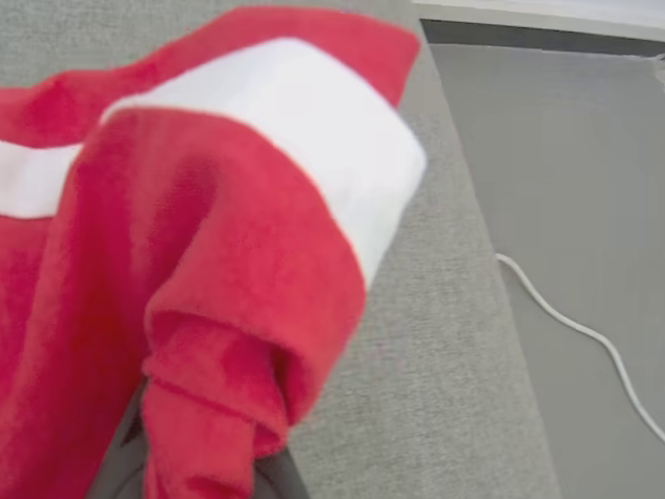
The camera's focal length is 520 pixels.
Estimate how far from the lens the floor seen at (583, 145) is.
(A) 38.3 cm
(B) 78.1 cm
B
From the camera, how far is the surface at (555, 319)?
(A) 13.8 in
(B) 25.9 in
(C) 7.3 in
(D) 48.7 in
B
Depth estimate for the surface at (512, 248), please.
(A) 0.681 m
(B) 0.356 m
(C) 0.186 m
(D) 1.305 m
A
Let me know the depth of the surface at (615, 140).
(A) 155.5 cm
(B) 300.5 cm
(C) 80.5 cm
C
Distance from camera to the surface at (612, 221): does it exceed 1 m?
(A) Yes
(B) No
B
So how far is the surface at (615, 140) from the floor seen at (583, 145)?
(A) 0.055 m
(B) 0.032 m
A
